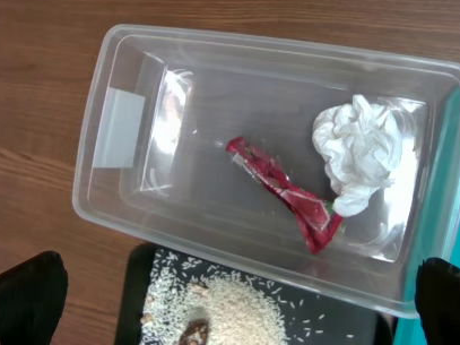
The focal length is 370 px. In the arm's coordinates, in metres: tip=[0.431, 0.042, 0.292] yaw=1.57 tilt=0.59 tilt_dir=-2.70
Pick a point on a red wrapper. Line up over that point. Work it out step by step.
Red wrapper: pixel (318, 221)
Spot straight below the gripper: (318, 198)
Offset right in the image ≈ -0.001 m
Offset up in the image ≈ -0.023 m
Image right, in the arm's axes = (cos(yaw), sin(yaw)) = (cos(1.57), sin(1.57)) = (0.001, 1.000)
Image up, in the arm's axes = (-sin(yaw), cos(yaw)) = (-1.000, 0.001)
Move = offset right × image right + offset up × image up = -0.001 × (0.001, 1.000) + (-0.023) × (-1.000, 0.001) = (0.023, -0.001) m
New position = tip + move = (0.431, 0.042) + (0.023, -0.001) = (0.454, 0.041) m
Distance to move = √(0.023² + (-0.001)²) = 0.023 m
Lined up before the move (within 0.02 m)? 0.023 ≥ 0.02, so no
